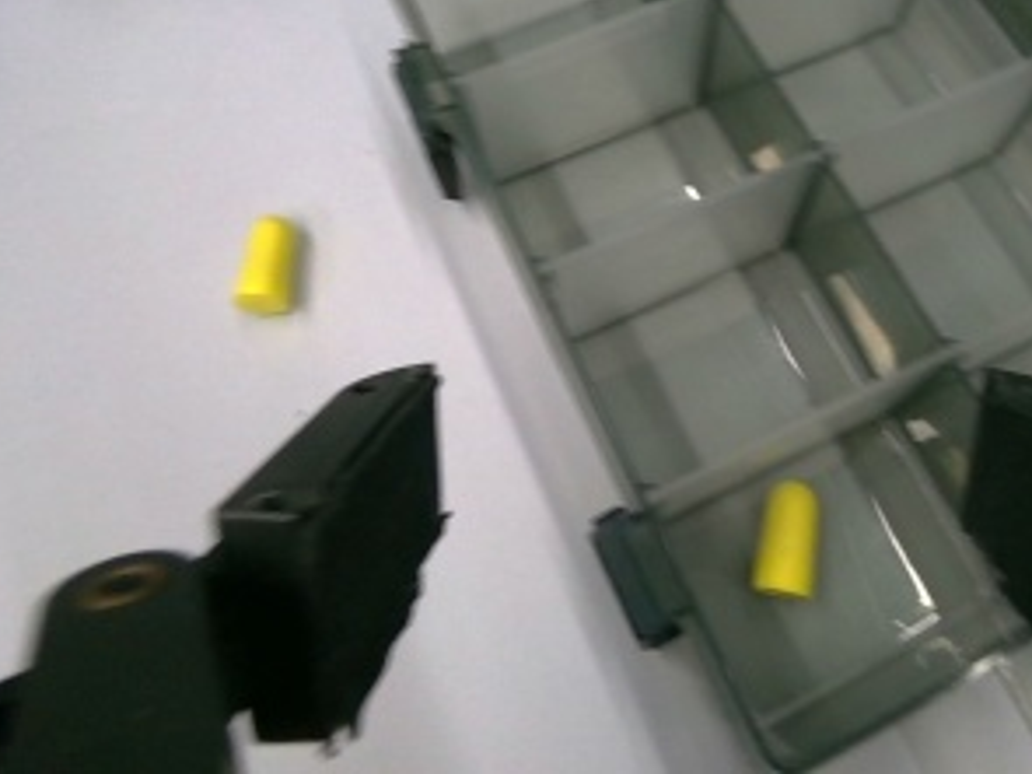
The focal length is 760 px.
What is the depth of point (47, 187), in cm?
20.5
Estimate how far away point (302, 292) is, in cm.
19.3
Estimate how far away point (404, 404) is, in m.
0.081
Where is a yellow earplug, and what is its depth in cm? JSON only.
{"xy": [792, 509], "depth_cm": 16.1}
